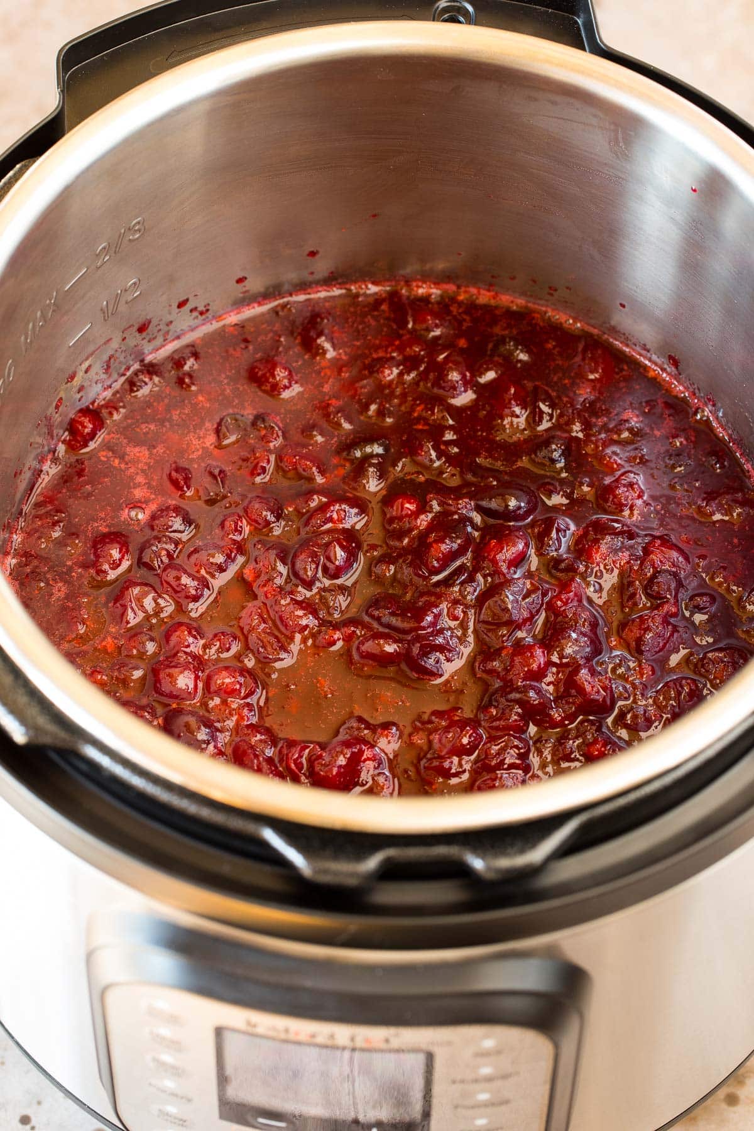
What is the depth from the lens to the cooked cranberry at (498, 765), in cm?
76.3
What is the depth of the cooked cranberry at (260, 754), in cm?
75.9
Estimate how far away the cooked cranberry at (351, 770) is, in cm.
75.5
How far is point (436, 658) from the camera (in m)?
0.794
